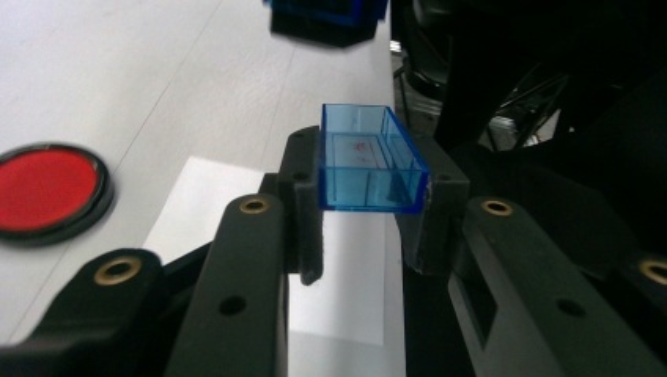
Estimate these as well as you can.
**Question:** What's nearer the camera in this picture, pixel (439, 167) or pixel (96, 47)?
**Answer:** The nearer one is pixel (439, 167).

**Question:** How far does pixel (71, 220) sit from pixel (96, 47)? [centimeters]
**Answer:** They're about 18.2 cm apart.

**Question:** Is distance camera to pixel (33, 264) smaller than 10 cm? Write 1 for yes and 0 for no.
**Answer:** 0

